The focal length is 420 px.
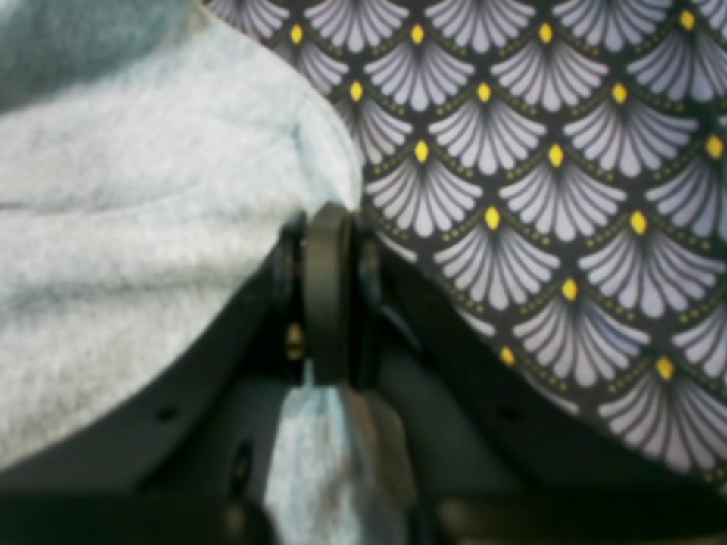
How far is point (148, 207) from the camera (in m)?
0.110

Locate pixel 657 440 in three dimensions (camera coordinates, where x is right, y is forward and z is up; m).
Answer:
(0.073, 0.106, -0.042)

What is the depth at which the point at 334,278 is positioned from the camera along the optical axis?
0.089 m

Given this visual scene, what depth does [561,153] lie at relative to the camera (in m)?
0.119

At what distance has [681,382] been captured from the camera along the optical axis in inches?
4.27

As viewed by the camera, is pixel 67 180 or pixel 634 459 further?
pixel 67 180

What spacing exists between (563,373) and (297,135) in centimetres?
9.7

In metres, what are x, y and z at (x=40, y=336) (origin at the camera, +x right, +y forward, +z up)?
(-0.085, 0.105, -0.017)

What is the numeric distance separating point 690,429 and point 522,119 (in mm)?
91

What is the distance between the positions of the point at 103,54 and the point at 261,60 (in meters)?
0.047

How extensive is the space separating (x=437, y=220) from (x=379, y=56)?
54 mm

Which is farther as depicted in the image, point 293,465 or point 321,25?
point 321,25

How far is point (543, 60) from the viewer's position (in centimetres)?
12.4

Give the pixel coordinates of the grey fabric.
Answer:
[46, 228]

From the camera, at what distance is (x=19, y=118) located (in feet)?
0.383

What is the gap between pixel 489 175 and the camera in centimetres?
11.8

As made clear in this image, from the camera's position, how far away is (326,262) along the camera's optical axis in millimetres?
90

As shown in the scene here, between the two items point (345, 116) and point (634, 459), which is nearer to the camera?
point (634, 459)
